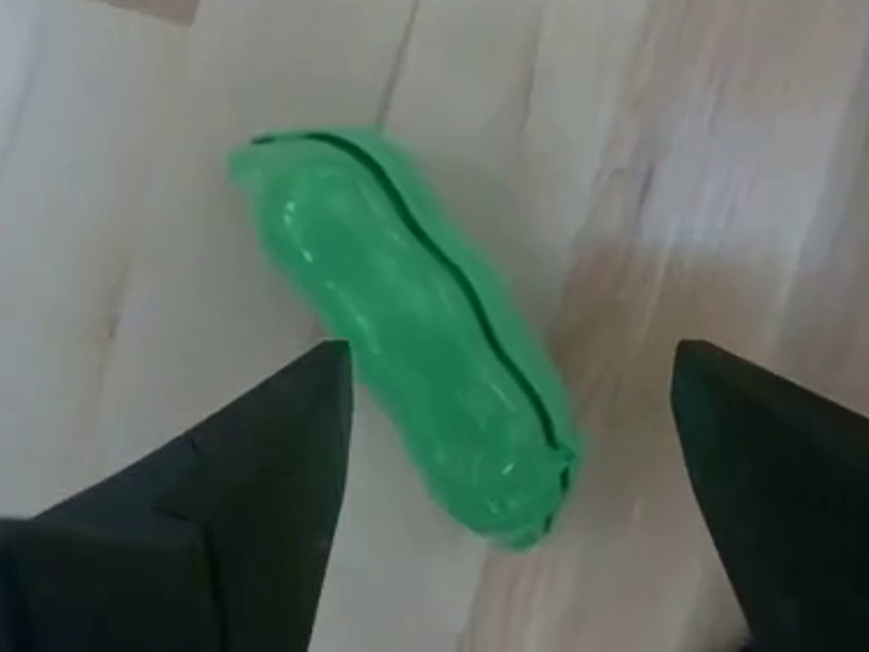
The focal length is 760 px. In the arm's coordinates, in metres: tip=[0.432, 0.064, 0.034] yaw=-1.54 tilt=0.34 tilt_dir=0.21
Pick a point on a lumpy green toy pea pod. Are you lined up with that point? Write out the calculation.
Lumpy green toy pea pod: pixel (403, 290)
Going straight down, the gripper lands at: (513, 345)
Error right in the image: about -0.019 m
Error up in the image: about 0.011 m
Image right, in the arm's axes = (cos(yaw), sin(yaw)) = (cos(-1.54), sin(-1.54)) = (0.031, -1.000)
Image up, in the arm's axes = (-sin(yaw), cos(yaw)) = (1.000, 0.031)
Move = error right * image right + error up * image up = -0.019 * (0.031, -1.000) + 0.011 * (1.000, 0.031) = (0.010, 0.019) m
Target = tip + move = (0.432, 0.064) + (0.010, 0.019) = (0.442, 0.083) m
Distance to move = sqrt(0.010^2 + 0.019^2) = 0.021 m
Lined up (within 0.02 m)? 0.021 >= 0.02, so no
